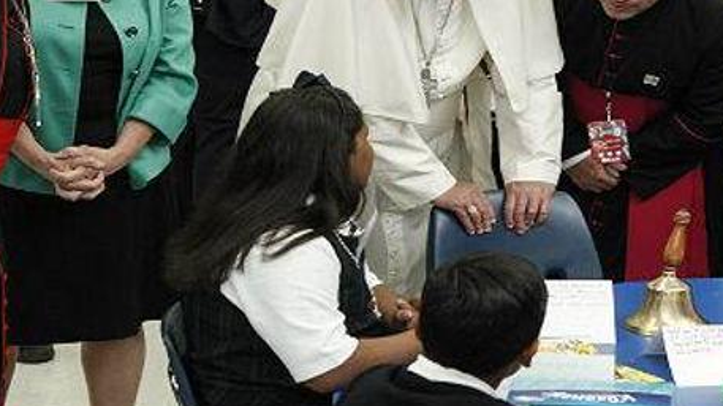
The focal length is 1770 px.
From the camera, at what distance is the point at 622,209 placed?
4.57 meters

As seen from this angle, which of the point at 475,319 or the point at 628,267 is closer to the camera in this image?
the point at 475,319

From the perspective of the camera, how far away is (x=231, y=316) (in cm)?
321

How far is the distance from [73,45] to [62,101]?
144 millimetres

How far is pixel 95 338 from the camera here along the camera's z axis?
4.27 m

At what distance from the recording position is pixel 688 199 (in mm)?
4594

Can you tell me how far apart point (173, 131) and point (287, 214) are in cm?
109

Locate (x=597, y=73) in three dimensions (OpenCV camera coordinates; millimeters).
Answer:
(604, -332, 4506)

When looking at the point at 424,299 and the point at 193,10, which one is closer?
the point at 424,299

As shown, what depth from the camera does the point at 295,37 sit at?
4.13m

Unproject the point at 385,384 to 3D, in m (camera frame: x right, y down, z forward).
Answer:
(0.03, 0.26, 2.54)

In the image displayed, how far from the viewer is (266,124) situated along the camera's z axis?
3298 mm

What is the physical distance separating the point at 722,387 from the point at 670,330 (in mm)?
188

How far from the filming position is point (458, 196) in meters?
4.03

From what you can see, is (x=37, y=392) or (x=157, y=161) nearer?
(x=157, y=161)

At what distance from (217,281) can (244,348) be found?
139 millimetres

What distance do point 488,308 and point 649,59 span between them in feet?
6.55

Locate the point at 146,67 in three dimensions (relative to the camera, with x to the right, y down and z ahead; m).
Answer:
(-0.50, -0.32, 4.18)

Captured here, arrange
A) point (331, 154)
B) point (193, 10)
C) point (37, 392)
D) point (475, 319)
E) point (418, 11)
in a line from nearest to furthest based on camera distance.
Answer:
point (475, 319) < point (331, 154) < point (418, 11) < point (37, 392) < point (193, 10)

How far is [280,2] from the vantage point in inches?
168

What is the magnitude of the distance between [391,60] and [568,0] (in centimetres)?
66

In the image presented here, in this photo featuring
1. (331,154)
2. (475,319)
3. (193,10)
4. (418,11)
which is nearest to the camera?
(475,319)

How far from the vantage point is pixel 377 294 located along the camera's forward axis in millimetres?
3661
